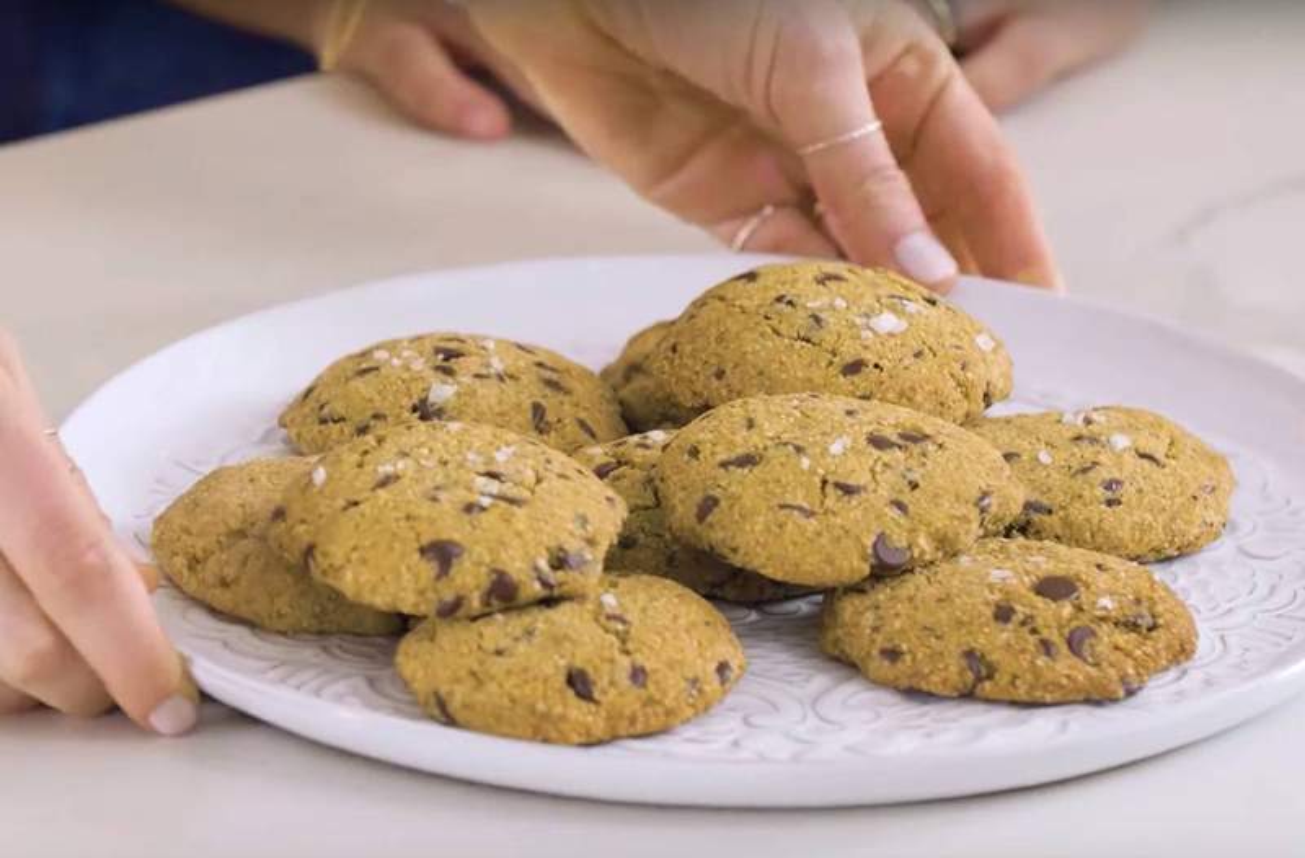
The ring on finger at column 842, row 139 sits 70.2 centimeters from the camera.
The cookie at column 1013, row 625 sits 50.9 centimeters from the camera.
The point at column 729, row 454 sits 52.7 centimeters from the camera.
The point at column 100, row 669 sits 50.2 centimeters from the camera.
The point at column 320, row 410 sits 58.9 centimeters from the camera.
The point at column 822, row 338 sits 57.1 centimeters from the camera.
